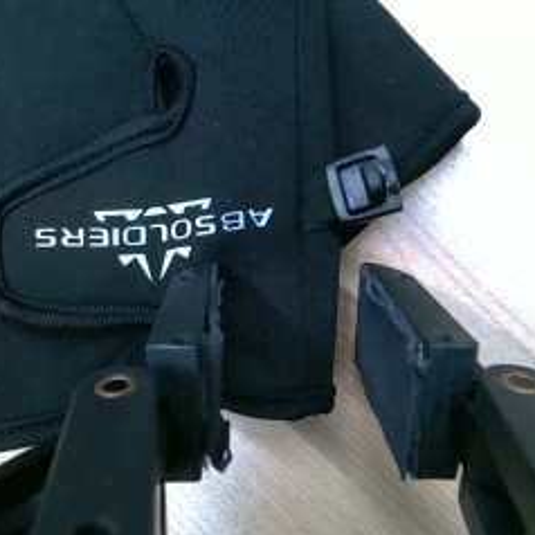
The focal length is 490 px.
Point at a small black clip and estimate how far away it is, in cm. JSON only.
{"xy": [360, 174], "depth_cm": 8.9}
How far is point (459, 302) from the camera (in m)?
0.112
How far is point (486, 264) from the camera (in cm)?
11.2
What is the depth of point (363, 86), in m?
0.096
